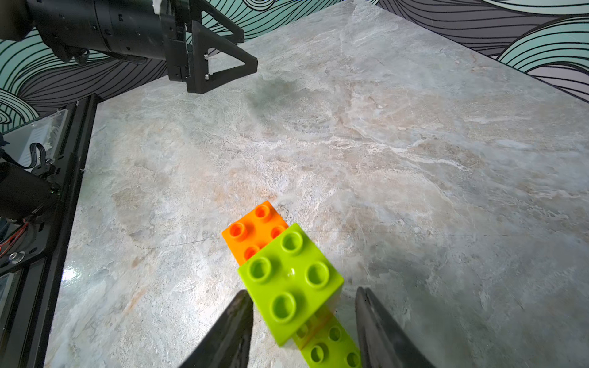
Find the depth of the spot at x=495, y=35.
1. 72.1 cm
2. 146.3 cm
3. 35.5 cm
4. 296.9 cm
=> 3
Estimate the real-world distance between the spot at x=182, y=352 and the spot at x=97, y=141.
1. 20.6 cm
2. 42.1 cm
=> 2
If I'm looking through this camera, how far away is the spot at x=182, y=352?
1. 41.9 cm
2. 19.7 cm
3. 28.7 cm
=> 2
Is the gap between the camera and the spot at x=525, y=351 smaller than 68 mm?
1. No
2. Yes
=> 1
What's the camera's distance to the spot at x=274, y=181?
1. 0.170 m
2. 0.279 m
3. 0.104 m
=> 2
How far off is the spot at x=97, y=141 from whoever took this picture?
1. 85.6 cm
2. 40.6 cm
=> 2
